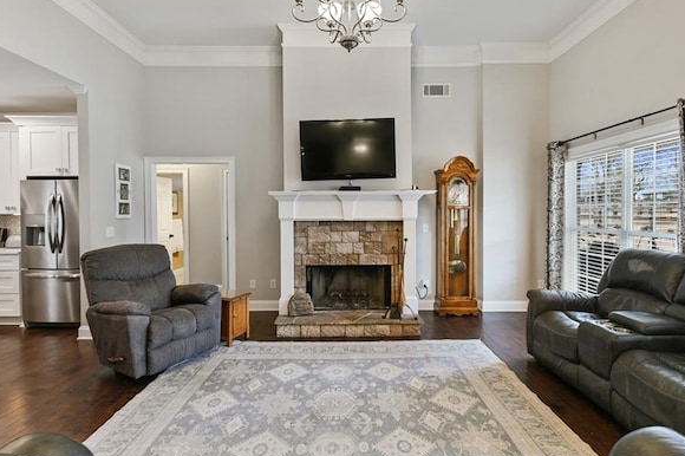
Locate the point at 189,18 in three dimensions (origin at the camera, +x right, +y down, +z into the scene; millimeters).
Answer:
(-1765, -2427, 4273)

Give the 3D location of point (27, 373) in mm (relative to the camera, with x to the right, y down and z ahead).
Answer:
(-2733, 1266, 3316)

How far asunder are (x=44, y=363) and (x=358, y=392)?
2983 millimetres

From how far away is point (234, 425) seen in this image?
2.44 m

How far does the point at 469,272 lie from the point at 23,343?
5261mm

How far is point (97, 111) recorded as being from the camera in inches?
164

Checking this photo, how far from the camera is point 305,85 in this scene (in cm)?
473

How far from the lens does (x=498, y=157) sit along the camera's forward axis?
16.6 feet

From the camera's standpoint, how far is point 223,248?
6340 millimetres

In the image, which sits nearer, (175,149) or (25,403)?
(25,403)

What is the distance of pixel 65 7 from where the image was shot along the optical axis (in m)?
3.68

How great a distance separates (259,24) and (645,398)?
4965mm

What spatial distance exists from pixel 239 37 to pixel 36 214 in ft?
10.7

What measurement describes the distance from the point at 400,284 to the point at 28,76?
4493mm

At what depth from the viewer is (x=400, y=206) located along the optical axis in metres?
4.66

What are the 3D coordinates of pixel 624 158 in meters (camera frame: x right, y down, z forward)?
(2.94, -0.72, 3.74)

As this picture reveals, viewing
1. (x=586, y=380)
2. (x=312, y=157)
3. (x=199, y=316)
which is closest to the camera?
(x=586, y=380)

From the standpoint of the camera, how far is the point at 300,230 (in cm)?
475

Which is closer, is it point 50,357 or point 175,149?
point 50,357

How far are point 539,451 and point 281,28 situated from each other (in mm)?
4836

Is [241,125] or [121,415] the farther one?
[241,125]

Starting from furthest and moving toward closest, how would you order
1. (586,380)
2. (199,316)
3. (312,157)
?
(312,157)
(199,316)
(586,380)

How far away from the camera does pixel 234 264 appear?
5210 millimetres
